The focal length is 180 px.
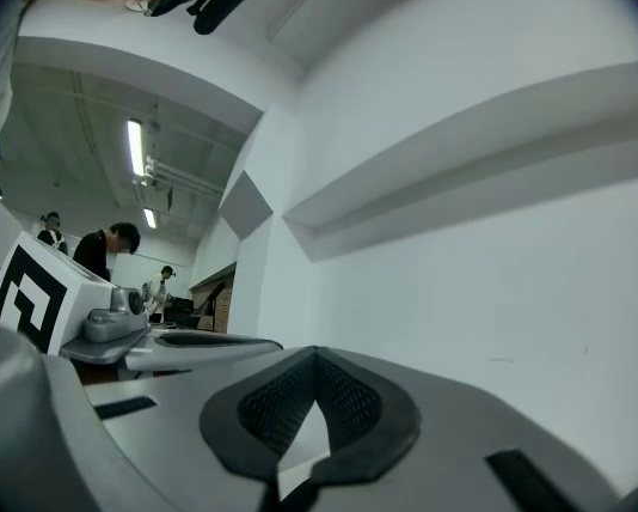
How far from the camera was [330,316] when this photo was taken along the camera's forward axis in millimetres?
577

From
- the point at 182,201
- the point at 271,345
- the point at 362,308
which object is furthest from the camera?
the point at 182,201

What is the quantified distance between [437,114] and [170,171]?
3.317 meters

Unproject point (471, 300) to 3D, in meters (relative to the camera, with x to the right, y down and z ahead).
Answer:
(0.305, 0.088, 0.291)

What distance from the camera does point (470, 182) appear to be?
0.335 meters

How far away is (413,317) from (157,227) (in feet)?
22.275

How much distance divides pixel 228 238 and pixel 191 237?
16.572ft

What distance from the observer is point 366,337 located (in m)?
0.455

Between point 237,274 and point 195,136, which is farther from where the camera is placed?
point 195,136

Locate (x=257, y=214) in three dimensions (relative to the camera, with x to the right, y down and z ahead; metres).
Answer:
(-0.258, -0.174, 0.731)

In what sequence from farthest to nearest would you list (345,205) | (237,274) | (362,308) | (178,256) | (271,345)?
(178,256)
(237,274)
(345,205)
(362,308)
(271,345)

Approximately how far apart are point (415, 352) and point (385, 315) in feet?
0.383

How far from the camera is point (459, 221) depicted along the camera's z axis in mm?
344

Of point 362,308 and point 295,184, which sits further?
point 295,184

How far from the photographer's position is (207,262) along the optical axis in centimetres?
243.1

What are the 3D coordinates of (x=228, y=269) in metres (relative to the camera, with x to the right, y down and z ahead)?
(-0.763, 0.113, 1.439)

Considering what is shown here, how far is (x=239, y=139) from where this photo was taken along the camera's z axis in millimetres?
2098

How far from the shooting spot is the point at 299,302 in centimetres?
64.8

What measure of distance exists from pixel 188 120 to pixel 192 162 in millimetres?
970

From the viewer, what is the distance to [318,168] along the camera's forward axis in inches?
21.73

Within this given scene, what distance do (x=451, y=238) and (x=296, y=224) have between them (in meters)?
0.537

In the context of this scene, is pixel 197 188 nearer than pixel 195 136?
No

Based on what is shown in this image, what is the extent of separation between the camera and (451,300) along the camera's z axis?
32.3cm
